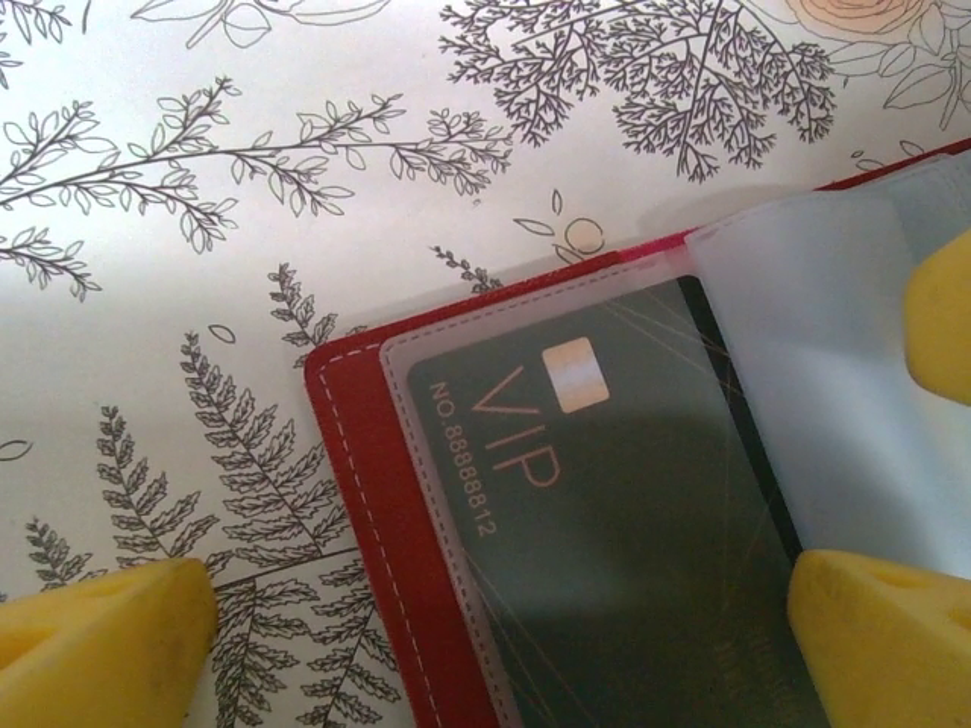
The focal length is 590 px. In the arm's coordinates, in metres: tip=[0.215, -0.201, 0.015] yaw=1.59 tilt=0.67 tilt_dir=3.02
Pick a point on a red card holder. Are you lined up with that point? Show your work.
Red card holder: pixel (352, 398)
Where the gripper would land if lowered vertically: (502, 581)
Gap right in the image: about -0.023 m
Gap up in the image: about 0.029 m
Image right, in the arm's axes = (cos(yaw), sin(yaw)) = (cos(1.59), sin(1.59)) = (-0.019, 1.000)
Image up, in the arm's axes = (-sin(yaw), cos(yaw)) = (-1.000, -0.019)
Move = gap right * image right + gap up * image up = -0.023 * (-0.019, 1.000) + 0.029 * (-1.000, -0.019) = (-0.029, -0.024) m
Target = tip + move = (0.215, -0.201) + (-0.029, -0.024) = (0.186, -0.225) m
Distance to move = sqrt((-0.029)^2 + (-0.024)^2) = 0.038 m
Lined up (within 0.02 m)? 0.038 >= 0.02, so no
